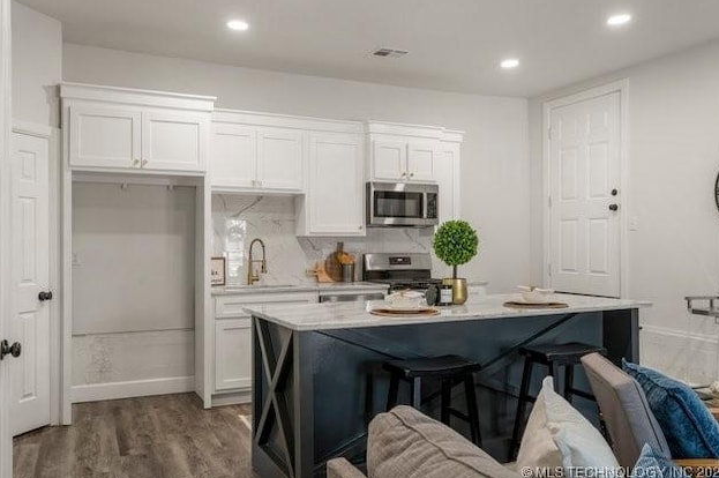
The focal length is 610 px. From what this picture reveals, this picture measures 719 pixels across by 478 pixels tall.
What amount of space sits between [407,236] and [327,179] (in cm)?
119

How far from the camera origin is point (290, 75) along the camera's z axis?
5.73 m

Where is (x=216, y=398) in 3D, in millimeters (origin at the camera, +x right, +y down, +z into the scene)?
(-1149, 1284, 4913)

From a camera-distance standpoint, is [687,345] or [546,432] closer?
[546,432]

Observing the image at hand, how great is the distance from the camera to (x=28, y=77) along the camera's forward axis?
4.27m

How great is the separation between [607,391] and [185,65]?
180 inches

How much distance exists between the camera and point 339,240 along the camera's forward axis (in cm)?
588

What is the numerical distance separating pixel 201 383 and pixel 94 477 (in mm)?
1608

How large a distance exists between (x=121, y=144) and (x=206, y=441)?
225 cm

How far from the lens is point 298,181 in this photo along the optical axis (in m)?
5.36

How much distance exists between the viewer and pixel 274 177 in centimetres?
525

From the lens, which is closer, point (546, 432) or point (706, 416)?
point (546, 432)

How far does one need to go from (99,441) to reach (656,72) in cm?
527

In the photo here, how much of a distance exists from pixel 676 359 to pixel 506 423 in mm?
2348

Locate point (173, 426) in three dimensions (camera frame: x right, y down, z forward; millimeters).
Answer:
(-1310, 1323, 4316)

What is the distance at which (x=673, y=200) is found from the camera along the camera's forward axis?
5.18 m

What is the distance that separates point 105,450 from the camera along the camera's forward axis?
3.82 m

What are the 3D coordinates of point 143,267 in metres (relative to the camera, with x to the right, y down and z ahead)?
(-1.84, 0.24, 5.23)

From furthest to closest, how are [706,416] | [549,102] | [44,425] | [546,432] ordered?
[549,102]
[44,425]
[706,416]
[546,432]

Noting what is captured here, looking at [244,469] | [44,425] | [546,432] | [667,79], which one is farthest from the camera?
[667,79]

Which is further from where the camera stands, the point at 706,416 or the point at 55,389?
the point at 55,389

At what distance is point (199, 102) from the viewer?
4805 millimetres

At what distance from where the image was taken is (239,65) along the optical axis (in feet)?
17.9
